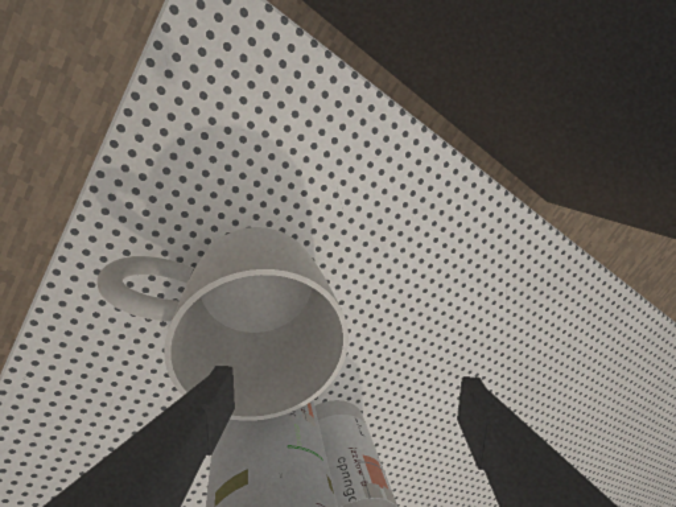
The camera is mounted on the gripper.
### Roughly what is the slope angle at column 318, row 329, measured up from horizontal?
~87°

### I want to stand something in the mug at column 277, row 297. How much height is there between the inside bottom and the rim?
~2.8 in

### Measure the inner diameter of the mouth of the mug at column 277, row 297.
~3.1 in

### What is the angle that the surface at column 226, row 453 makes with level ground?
~90°

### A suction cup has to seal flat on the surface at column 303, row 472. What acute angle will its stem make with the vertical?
~90°

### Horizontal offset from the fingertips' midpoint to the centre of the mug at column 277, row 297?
~1.4 in

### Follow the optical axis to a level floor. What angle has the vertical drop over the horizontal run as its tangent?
~65°

